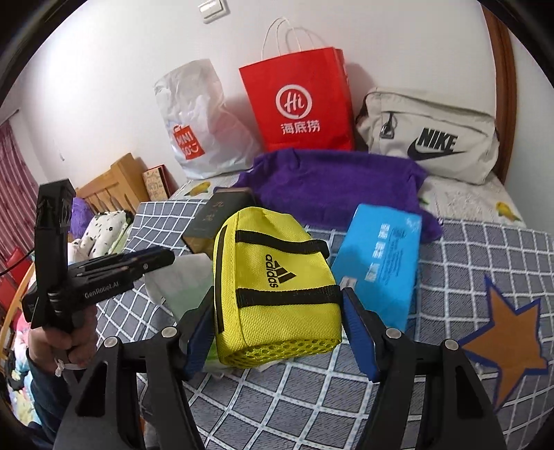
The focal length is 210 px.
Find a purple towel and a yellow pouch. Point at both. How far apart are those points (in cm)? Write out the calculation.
Purple towel: at (318, 186), depth ≈ 40.8 cm
Yellow pouch: at (277, 294), depth ≈ 10.1 cm
Difference across the image ≈ 14.5 cm
Depth difference = 40.8 - 10.1 = 30.7 cm
Total distance = √(difference across the image² + depth difference²) = √(14.5² + 30.7²) = 34.0 cm
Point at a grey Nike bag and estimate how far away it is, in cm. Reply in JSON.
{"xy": [450, 138], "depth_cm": 29.7}
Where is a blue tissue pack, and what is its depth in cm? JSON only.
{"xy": [376, 261], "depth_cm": 19.2}
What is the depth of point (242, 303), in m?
0.09
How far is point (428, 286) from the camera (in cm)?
20.9
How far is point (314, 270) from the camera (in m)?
0.13
